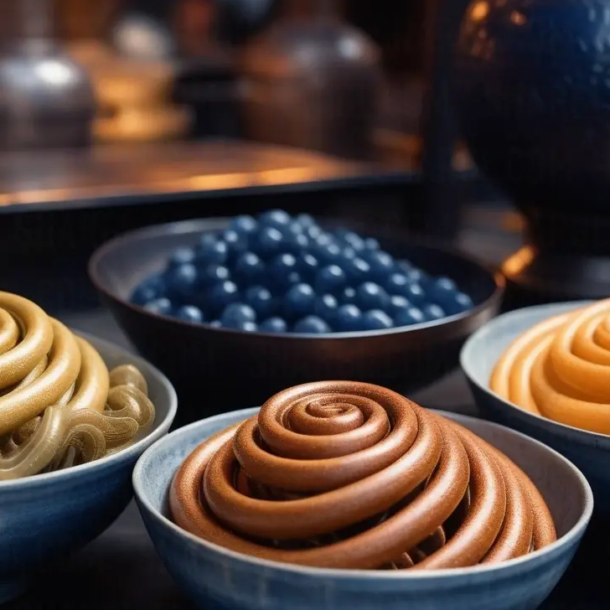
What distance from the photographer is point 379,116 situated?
322 centimetres

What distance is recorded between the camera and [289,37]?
8.57 ft

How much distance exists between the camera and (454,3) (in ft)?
3.91

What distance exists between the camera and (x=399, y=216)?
1.25m

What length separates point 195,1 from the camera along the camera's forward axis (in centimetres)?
389

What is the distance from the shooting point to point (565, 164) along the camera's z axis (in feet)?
3.10

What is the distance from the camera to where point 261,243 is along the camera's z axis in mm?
816

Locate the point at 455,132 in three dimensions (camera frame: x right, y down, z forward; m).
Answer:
(0.16, -0.19, 1.23)

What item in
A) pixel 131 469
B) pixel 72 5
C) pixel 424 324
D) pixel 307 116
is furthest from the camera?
pixel 72 5

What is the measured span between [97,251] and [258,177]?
323 millimetres

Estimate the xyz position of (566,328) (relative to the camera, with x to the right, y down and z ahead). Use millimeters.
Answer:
(164, 15, 707)

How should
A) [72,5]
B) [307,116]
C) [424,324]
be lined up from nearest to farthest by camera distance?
[424,324] → [307,116] → [72,5]

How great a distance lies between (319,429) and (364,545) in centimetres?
6

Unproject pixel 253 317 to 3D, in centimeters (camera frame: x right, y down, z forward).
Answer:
(-3, 1, 76)

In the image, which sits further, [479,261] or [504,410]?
[479,261]

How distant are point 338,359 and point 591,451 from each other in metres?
0.18

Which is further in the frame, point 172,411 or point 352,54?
point 352,54

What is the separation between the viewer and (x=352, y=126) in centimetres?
244

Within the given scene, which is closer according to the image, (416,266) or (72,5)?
(416,266)

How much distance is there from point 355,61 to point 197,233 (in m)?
1.73

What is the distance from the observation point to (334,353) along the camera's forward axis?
0.70 meters

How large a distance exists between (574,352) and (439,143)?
587 millimetres

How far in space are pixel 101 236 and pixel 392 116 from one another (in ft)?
8.25
